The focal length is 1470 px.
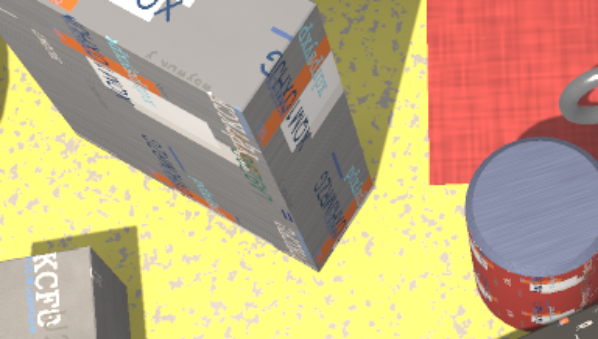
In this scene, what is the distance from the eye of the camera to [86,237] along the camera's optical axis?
2.850 ft

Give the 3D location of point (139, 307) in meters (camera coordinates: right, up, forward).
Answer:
(-0.091, -0.079, 0.847)

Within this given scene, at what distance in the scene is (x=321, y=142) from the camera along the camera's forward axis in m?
0.74

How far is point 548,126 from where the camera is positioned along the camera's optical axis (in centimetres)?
84.8

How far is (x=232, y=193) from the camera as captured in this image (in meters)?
0.79

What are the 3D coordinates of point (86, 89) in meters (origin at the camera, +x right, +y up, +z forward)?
(-0.108, 0.041, 0.769)

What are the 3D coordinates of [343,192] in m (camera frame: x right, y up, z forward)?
(0.024, -0.012, 0.805)

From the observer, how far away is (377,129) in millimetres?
865

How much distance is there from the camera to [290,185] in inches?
28.65

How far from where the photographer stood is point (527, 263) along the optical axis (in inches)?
27.79

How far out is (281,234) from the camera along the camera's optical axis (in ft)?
2.64

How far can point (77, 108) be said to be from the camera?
0.82 m
